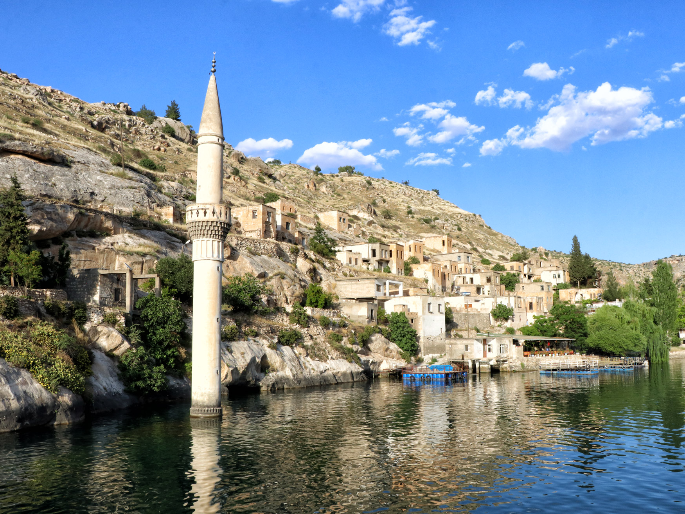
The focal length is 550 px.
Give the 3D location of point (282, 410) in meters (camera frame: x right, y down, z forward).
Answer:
(-3.97, 10.15, 36.79)

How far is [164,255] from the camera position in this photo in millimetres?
55033

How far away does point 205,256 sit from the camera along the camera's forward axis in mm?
30776

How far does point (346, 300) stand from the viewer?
69572 millimetres

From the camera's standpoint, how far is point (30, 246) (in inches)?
1512

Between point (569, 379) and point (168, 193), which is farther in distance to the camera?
point (168, 193)

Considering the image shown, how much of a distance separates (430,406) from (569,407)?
9386 mm

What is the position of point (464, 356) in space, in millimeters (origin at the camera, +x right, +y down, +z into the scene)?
(16010, 13045, 71937)

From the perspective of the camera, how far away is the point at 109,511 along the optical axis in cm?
1605

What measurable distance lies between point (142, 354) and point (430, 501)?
89.1 ft

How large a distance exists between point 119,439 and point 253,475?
9.62 meters

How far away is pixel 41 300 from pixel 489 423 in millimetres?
27790

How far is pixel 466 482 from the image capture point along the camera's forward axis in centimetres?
1874

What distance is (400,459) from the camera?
882 inches

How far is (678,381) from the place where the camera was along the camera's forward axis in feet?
174

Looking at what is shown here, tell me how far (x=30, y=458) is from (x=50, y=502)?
6.27m

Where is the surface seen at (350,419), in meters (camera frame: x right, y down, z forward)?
(0.49, 9.60, 32.77)

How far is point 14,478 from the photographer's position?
19139 millimetres

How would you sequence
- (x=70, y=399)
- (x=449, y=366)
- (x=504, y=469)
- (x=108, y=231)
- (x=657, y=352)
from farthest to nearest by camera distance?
1. (x=657, y=352)
2. (x=449, y=366)
3. (x=108, y=231)
4. (x=70, y=399)
5. (x=504, y=469)

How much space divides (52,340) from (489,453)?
24.0 metres

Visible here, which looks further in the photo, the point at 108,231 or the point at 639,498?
the point at 108,231

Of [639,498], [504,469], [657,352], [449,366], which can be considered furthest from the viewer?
[657,352]

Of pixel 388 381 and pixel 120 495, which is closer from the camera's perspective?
pixel 120 495
